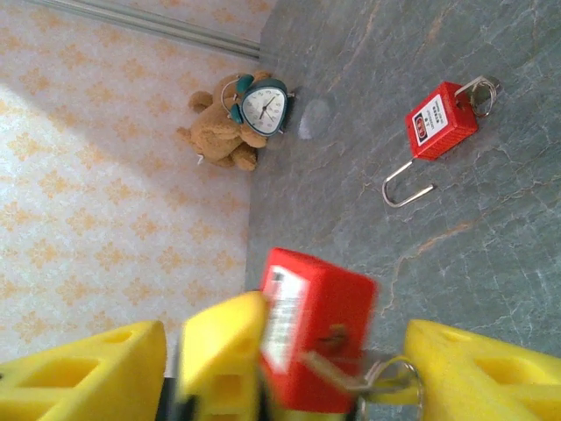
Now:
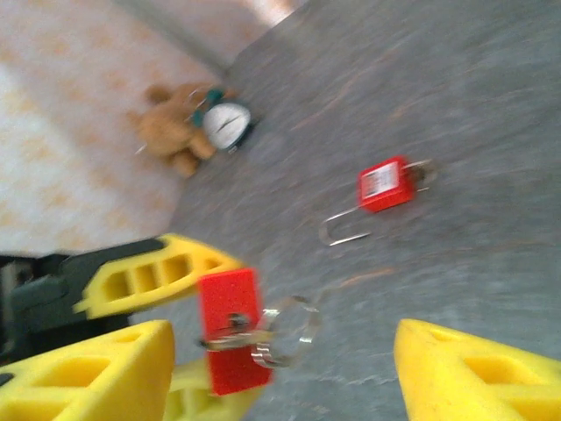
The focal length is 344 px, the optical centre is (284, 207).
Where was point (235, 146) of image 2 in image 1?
[281, 126]
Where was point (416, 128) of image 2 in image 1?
[461, 38]
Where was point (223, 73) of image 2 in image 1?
[254, 56]
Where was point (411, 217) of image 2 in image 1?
[480, 152]
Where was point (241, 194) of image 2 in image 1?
[299, 175]
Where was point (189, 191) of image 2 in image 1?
[256, 184]
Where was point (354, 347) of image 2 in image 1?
[449, 321]
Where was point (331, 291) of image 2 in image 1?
[410, 260]
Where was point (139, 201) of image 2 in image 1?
[217, 207]
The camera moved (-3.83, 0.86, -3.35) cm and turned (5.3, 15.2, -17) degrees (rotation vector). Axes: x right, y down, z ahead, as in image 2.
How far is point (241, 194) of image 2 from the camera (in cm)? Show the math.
In image 1: (299, 175)
Lens distortion: small
Corrected for the turn = (299, 175) rotated by (-5.3, -15.2, 17) degrees = (212, 198)
Parallax in x = 212 − 241 = -29 px
Pixels from centre = 212 − 284 = -72 px
Depth = (focal length × move right − pixels from centre × move ahead) ÷ parallax = (344 × (-3.83) − (-72) × (-3.35)) ÷ (-29) = (-1317.52 − 241.2) ÷ (-29) = -1558.72 ÷ (-29) = 53.7 cm
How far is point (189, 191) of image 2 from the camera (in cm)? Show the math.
In image 1: (256, 184)
Lens distortion: small
Corrected for the turn = (256, 184) rotated by (-5.3, -15.2, 17) degrees = (165, 194)
Parallax in x = 165 − 189 = -24 px
Pixels from centre = 165 − 284 = -119 px
Depth = (focal length × move right − pixels from centre × move ahead) ÷ parallax = (344 × (-3.83) − (-119) × (-3.35)) ÷ (-24) = (-1317.52 − 398.65) ÷ (-24) = -1716.17 ÷ (-24) = 71.5 cm
